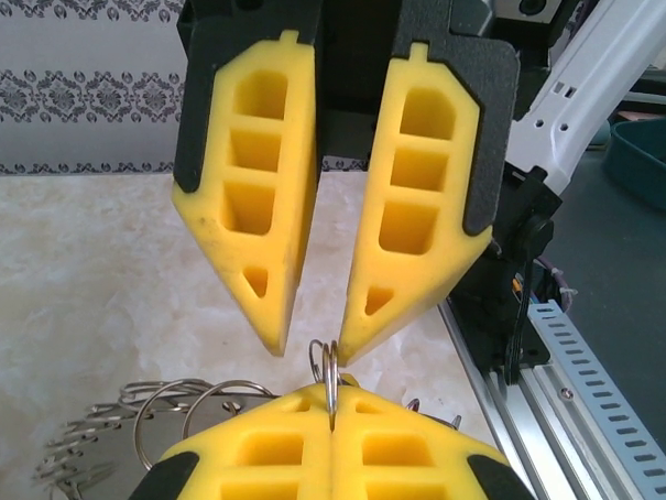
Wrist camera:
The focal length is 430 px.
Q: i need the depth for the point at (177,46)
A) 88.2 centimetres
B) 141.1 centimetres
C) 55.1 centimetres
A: C)
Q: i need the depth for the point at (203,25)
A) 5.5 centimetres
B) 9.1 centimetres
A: B)
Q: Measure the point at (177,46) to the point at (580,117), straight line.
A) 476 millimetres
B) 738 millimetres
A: A)
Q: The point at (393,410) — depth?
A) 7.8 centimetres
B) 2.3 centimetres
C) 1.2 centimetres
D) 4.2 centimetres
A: A)
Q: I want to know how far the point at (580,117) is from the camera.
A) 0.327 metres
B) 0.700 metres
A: A)
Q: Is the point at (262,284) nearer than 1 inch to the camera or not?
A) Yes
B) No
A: B)
